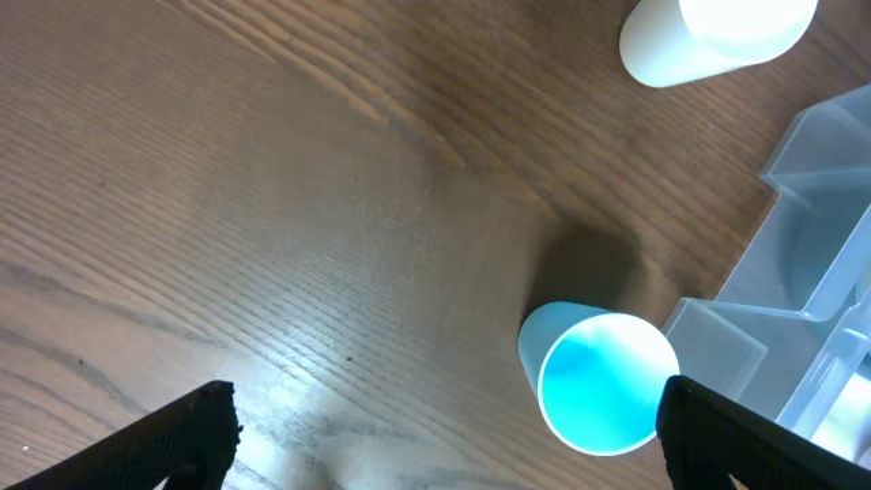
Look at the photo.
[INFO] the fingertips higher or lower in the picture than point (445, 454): higher
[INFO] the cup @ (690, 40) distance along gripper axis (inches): 7
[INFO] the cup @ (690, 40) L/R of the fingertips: right
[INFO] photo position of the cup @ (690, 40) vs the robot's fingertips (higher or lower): higher
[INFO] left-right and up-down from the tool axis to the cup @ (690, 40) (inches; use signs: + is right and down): (5, -3)
